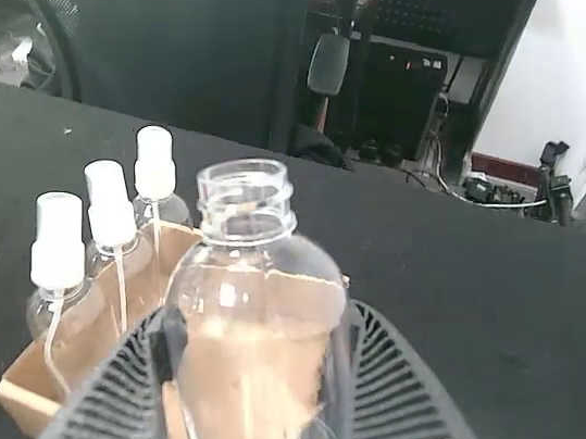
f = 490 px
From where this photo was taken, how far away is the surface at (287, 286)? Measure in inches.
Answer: Approximately 4.5 inches.
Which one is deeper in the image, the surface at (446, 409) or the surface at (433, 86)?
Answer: The surface at (433, 86).
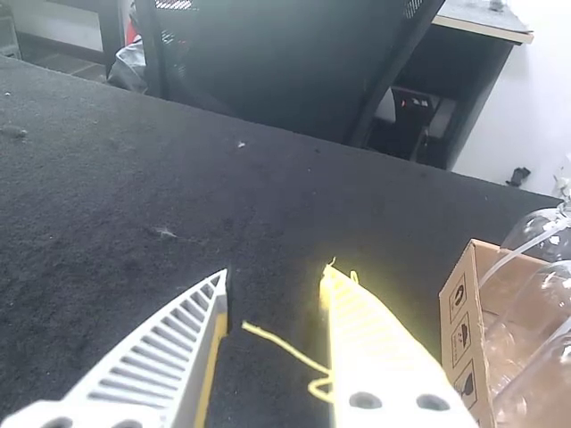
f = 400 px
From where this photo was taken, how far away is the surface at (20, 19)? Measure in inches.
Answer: Approximately 79.1 inches.
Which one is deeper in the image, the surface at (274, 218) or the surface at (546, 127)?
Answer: The surface at (546, 127).
